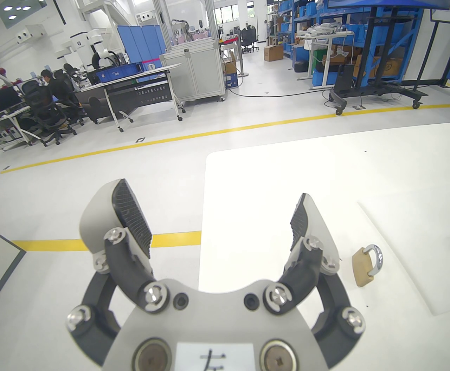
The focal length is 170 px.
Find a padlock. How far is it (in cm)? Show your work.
Location: (364, 272)
Endpoints: (363, 248), (372, 280)
Span in the image = √((372 - 363)² + (280 - 248)²) = 33 px
Actual span ≈ 4.1 cm
Depth = focal length × actual span / span in the image = 170 × 4.1 / 33 = 21.1 cm
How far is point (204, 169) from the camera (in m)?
1.688
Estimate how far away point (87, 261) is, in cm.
120.2
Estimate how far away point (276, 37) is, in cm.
552.3
